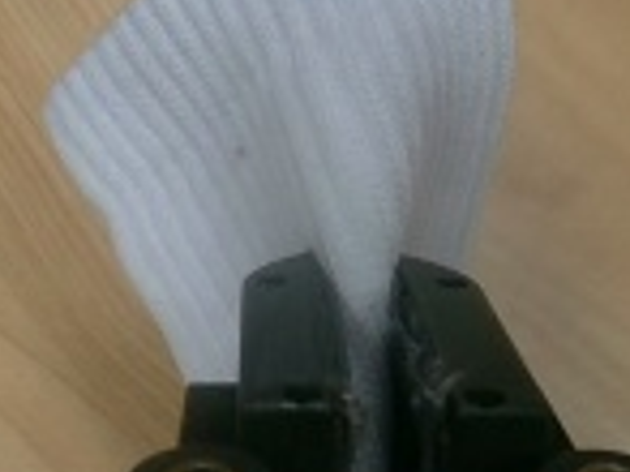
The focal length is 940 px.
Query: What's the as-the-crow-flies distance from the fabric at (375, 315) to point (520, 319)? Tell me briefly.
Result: Somewhere around 7.9 cm.
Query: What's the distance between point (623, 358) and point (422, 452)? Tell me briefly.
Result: Best guess: 10.2 cm.
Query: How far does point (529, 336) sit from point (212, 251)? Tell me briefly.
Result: approx 7.0 cm
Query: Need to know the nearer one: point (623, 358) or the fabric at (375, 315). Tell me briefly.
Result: The fabric at (375, 315), it seems.
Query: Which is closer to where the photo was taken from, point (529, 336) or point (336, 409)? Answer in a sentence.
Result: It's point (336, 409).
